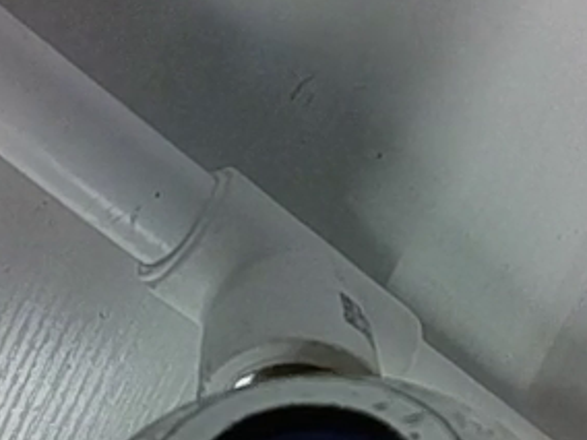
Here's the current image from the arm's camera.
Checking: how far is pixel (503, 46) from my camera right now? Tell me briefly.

Depth: 19.4 cm.

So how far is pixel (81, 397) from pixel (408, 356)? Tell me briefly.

About 8.6 cm.

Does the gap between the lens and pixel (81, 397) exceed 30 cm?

no

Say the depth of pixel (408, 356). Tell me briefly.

Depth: 17.0 cm.

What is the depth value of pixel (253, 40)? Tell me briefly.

17.3 cm or so.

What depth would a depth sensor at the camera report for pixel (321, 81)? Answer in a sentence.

That's 18.0 cm.

